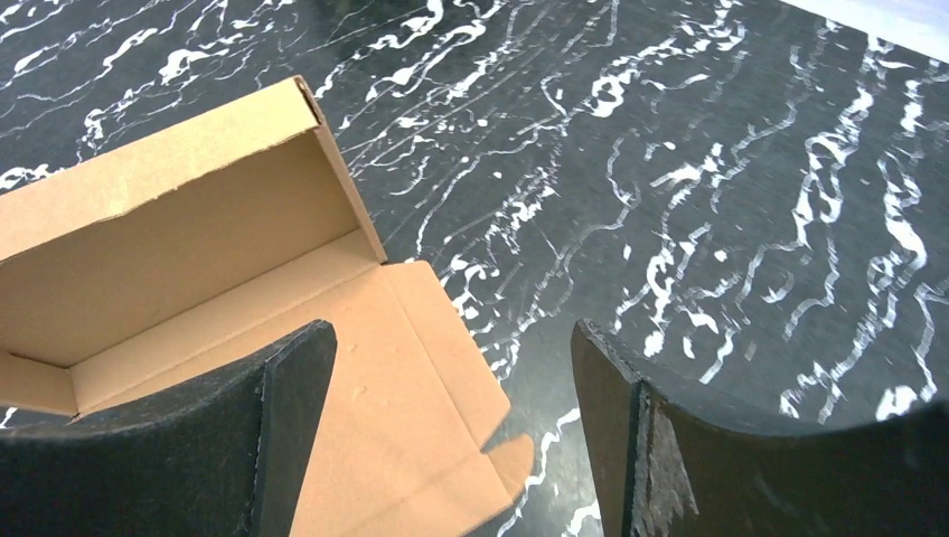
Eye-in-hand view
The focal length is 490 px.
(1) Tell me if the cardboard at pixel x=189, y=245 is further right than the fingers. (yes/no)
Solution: No.
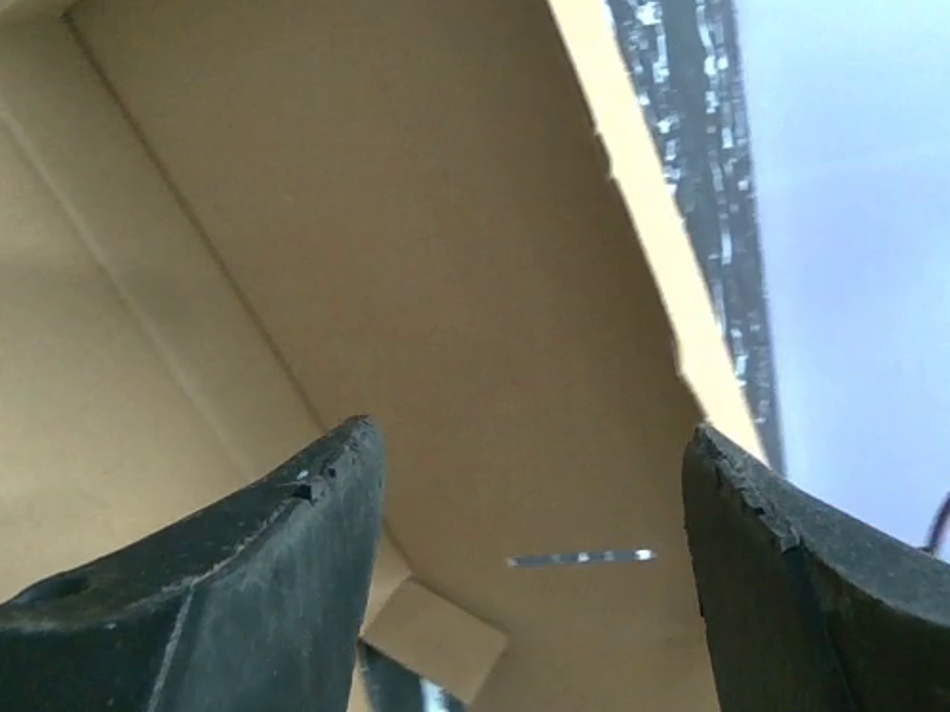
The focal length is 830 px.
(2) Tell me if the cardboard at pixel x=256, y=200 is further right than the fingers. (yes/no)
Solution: No.
